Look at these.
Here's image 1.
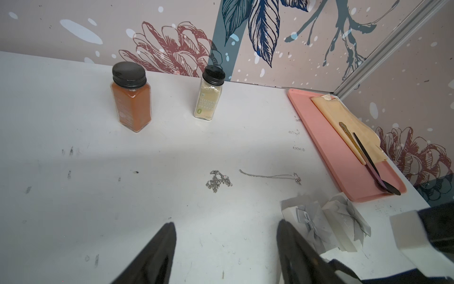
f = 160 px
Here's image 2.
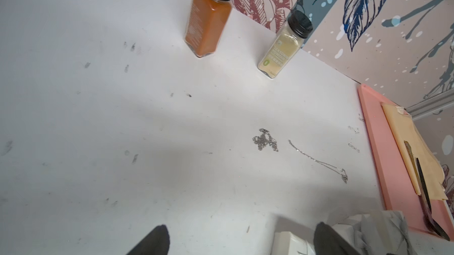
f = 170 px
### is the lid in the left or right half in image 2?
right

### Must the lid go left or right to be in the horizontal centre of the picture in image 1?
right

